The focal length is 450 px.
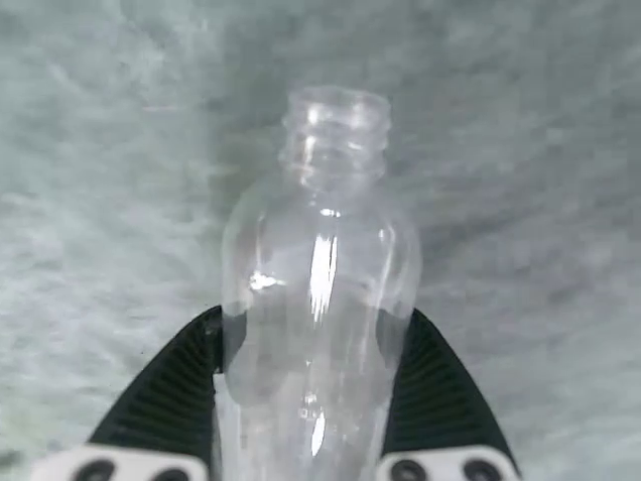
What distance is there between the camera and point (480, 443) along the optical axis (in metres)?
0.08

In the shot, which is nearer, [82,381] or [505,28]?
[505,28]

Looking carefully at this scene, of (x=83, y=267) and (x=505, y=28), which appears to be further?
(x=83, y=267)

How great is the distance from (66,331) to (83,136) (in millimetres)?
67

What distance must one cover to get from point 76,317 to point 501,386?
0.14m

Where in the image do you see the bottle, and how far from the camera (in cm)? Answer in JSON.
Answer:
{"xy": [321, 241], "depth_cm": 11.1}

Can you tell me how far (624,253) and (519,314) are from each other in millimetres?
32

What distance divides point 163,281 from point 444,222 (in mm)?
81

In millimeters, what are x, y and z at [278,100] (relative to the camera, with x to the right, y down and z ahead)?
(-10, -32, 105)

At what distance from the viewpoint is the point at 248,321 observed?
0.395 feet

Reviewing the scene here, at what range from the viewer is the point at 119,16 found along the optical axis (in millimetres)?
98

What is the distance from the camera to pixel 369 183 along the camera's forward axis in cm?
10.6

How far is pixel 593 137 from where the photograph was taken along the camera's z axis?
10.6 centimetres

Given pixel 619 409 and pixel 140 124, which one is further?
pixel 619 409

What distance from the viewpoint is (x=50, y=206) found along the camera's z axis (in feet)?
0.40

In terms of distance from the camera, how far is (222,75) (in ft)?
0.34

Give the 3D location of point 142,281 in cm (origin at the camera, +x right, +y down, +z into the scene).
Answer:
(-5.2, 1.2, 13.4)

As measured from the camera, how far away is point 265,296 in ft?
0.39
